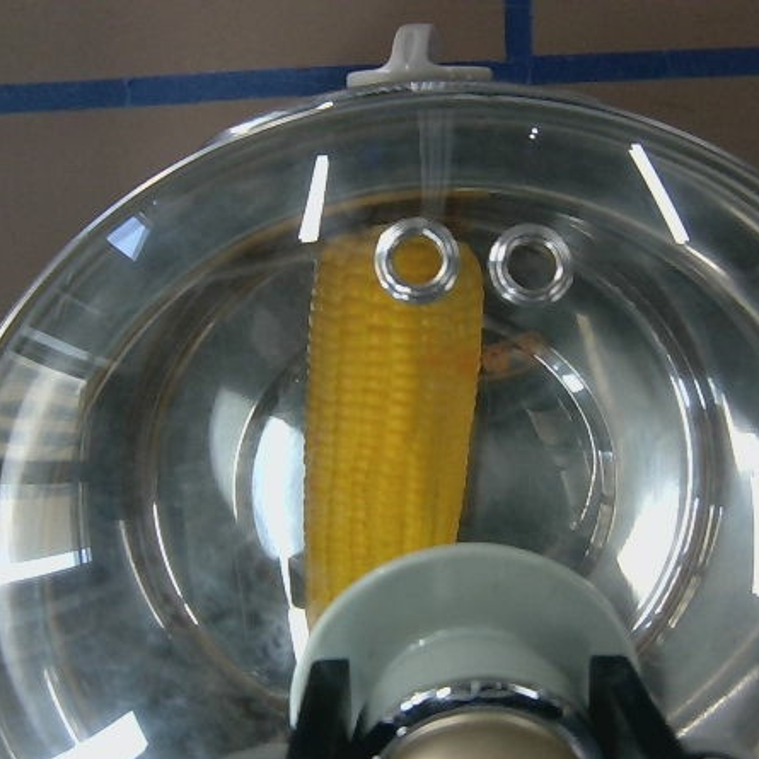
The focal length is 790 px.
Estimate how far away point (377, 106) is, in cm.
16.4
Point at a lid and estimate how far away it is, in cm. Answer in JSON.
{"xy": [706, 410], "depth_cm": 24.8}
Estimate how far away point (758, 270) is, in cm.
18.2
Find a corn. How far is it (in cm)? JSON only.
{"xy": [393, 365], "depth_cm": 21.5}
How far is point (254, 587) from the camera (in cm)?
27.5
